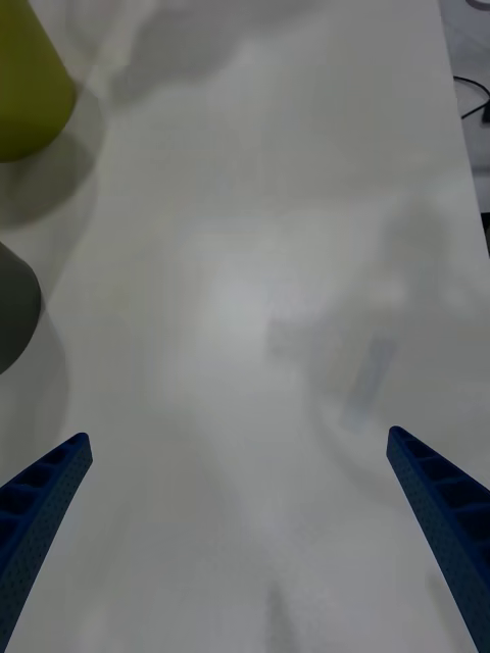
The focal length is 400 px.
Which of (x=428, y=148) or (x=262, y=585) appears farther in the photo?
(x=428, y=148)

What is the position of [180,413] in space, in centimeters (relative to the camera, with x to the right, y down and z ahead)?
(-5.6, 7.5, 35.4)

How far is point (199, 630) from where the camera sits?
29.5 centimetres

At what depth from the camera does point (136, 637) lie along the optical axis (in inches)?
11.91

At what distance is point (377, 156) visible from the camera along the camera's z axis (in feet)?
1.269

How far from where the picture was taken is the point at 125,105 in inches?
19.00

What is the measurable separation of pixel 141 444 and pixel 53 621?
0.151 metres

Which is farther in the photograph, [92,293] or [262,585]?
[92,293]

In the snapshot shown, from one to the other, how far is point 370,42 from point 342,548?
495 millimetres

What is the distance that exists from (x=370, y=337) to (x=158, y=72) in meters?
0.408

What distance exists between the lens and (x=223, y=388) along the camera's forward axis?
1.157ft

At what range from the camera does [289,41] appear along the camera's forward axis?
0.451 metres

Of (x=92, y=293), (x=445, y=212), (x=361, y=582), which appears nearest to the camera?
(x=361, y=582)

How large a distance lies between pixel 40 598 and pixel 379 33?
2.085 ft

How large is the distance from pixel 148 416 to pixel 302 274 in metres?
0.190

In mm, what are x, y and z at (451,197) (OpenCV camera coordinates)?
(188, -118, 359)

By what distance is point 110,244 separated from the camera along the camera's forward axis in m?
0.428

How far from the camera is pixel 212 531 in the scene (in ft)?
1.040

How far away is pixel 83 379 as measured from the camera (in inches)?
15.23

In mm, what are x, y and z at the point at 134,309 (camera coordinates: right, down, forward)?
(-108, -19, 397)

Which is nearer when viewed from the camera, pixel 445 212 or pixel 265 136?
pixel 445 212

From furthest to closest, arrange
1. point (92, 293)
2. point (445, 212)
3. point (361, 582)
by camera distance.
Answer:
point (92, 293), point (445, 212), point (361, 582)

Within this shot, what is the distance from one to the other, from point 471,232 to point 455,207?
2.7cm
